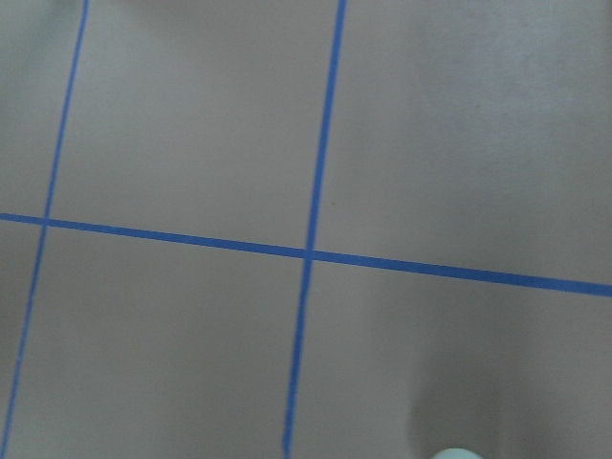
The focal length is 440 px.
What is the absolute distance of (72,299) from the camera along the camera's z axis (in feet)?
1.941

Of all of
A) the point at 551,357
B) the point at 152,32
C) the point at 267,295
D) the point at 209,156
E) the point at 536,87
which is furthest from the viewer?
the point at 152,32

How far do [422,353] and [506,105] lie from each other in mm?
253

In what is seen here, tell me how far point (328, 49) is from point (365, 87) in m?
0.069

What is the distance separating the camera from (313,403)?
0.454 meters

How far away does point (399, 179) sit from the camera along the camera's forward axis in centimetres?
45.5

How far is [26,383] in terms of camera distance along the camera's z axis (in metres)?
0.600

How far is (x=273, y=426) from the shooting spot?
1.527 ft

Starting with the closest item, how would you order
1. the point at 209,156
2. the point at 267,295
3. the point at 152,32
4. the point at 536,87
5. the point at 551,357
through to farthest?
the point at 551,357 < the point at 536,87 < the point at 267,295 < the point at 209,156 < the point at 152,32

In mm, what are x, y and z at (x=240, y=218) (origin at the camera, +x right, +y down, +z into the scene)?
(-77, -11, 516)

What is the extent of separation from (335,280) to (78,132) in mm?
439

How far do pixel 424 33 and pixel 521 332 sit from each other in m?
0.316

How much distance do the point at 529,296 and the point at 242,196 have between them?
0.318 meters

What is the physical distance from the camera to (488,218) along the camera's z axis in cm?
41.8

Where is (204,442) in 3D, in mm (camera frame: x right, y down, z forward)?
(-114, 239, 492)

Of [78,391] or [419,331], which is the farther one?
[78,391]

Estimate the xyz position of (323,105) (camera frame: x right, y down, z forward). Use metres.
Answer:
(0.020, -0.138, 0.498)

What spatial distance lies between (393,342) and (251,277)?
17.2 centimetres

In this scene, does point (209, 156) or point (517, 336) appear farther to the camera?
point (209, 156)

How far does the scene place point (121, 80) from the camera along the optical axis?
2.023ft

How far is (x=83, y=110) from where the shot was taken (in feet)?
2.086

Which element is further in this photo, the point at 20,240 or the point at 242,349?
the point at 20,240

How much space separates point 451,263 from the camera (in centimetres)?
42.5
